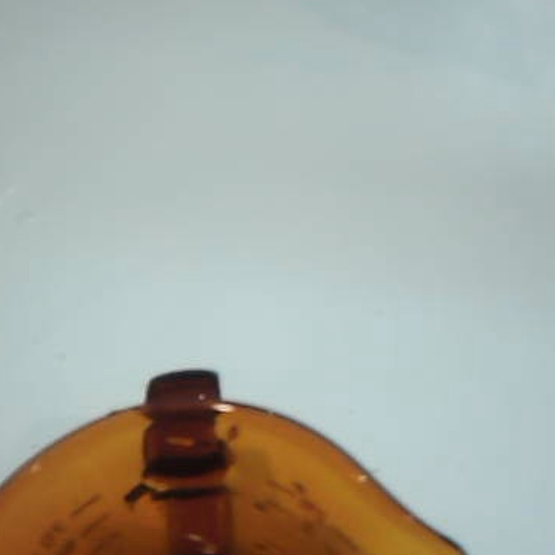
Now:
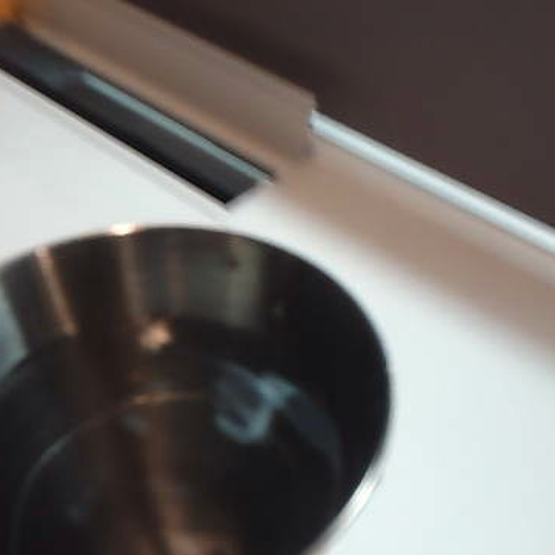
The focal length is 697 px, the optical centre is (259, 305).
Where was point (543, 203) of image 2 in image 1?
out of view
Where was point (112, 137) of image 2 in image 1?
out of view
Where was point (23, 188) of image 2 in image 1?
out of view
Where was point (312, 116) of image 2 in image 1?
out of view
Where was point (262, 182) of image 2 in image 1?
out of view
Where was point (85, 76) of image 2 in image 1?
out of view
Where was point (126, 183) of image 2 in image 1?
out of view
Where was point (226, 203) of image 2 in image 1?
out of view
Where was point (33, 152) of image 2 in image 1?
out of view
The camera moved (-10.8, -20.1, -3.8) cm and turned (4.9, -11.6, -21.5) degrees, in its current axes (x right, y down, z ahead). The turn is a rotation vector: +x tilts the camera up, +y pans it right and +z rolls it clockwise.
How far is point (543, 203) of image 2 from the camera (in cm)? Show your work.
Same point in image 1: out of view, so can't triangulate
Depth by eye ~ 47.8 cm
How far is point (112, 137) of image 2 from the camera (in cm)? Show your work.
Same point in image 1: out of view, so can't triangulate
Depth by eye ~ 55.8 cm
